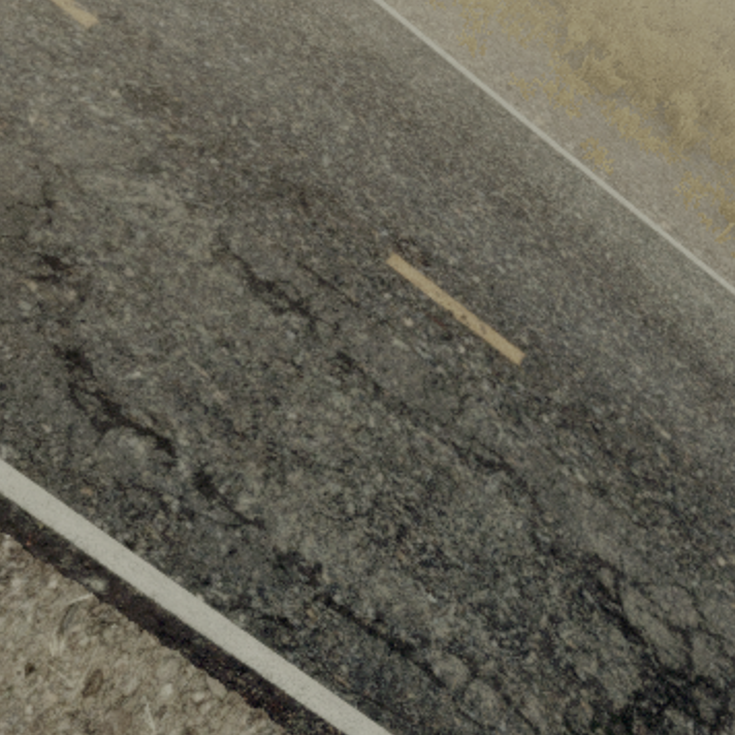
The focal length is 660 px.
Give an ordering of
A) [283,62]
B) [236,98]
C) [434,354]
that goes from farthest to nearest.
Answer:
1. [283,62]
2. [236,98]
3. [434,354]

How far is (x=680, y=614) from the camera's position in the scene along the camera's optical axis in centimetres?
576

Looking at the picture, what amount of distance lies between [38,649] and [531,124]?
7.97 m

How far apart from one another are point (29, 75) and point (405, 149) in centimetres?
359

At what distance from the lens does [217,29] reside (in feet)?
23.4

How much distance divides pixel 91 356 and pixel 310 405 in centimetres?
167

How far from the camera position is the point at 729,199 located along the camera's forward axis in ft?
33.6

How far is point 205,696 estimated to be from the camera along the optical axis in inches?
170

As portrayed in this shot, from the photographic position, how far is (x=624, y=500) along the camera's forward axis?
614 cm

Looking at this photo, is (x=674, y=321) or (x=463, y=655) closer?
(x=463, y=655)

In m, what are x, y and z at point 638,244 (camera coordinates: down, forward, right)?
(-1.54, 8.36, 3.48)

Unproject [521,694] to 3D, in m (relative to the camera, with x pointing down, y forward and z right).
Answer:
(2.54, 4.92, 1.20)

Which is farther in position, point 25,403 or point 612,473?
point 612,473

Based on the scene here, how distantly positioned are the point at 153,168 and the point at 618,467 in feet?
16.7

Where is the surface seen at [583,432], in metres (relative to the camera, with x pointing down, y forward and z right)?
(0.65, 6.35, 2.13)

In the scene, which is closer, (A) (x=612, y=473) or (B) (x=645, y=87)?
(A) (x=612, y=473)

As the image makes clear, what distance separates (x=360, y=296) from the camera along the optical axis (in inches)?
241

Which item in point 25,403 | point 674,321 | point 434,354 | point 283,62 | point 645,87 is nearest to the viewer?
point 25,403

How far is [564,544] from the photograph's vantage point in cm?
566

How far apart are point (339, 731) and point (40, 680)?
194cm

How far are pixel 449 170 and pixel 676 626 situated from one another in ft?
17.1

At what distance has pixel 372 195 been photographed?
6.83 metres

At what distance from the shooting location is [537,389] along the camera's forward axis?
6399mm
